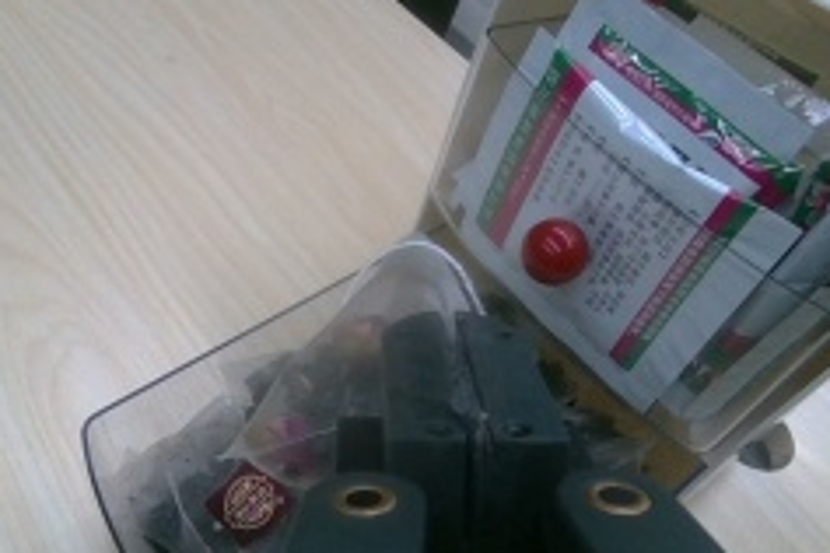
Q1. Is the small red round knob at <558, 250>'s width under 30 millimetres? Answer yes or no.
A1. yes

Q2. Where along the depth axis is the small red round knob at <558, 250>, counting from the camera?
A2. 19.2 centimetres

